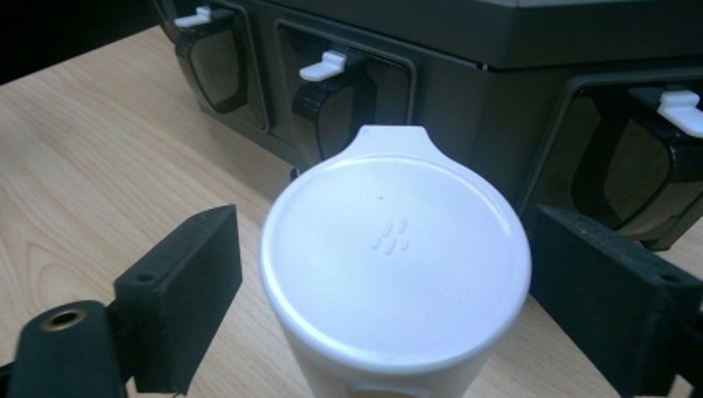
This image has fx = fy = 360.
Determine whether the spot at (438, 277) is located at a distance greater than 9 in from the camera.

No

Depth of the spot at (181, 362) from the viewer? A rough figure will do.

Approximately 7 cm

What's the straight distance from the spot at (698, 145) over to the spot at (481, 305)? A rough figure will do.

Approximately 13 cm

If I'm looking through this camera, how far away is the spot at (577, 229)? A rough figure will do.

Approximately 8 cm

